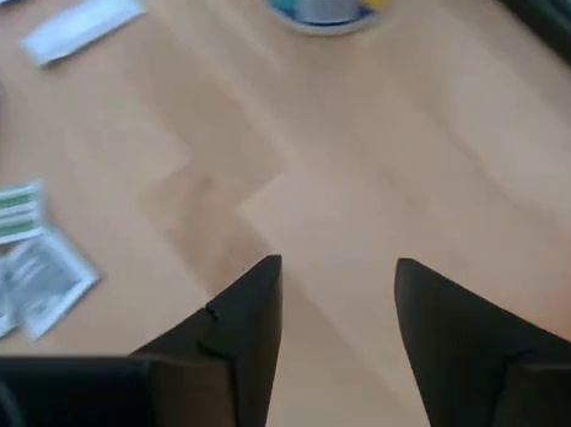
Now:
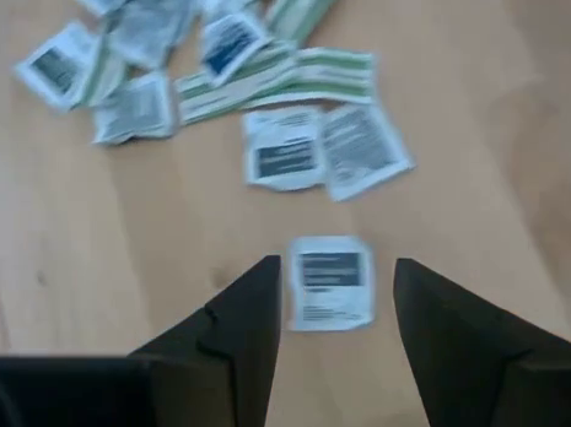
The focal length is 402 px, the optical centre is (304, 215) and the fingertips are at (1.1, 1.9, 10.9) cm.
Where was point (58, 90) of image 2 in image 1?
out of view
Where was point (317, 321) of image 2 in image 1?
out of view
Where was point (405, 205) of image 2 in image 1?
[103, 316]
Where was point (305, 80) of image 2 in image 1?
out of view
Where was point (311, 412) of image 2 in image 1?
out of view
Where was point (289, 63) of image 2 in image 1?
out of view
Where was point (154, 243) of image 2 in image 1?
out of view
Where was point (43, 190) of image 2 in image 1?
out of view
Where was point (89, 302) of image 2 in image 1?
out of view
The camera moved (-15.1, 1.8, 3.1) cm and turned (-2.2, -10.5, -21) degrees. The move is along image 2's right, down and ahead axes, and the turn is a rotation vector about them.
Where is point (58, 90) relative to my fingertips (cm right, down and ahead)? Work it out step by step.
Same point in image 1: out of view, so can't triangulate
Depth by eye ≈ 27.6 cm
Right of the camera ≈ -17.1 cm
Down from the camera ≈ -8.7 cm
From the fingertips = (right, down, depth) - fingertips = (-17.1, -8.7, 27.6) - (1.1, 1.9, 10.9) = (-18.2, -10.6, 16.7) cm
Between the fingers? no
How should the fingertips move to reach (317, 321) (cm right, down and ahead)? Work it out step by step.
Same point in image 1: out of view, so can't triangulate
Depth by eye ≈ 23.4 cm
Right of the camera = (x - centre x) × depth / focal length = (317 - 304) × 23.4 / 402 = 0.8 cm
Down from the camera = (y - centre y) × depth / focal length = (321 - 215) × 23.4 / 402 = 6.2 cm
From the fingertips = (right, down, depth) - fingertips = (0.8, 6.2, 23.4) - (1.1, 1.9, 10.9) = (-0.3, 4.3, 12.5) cm
Between the fingers? no
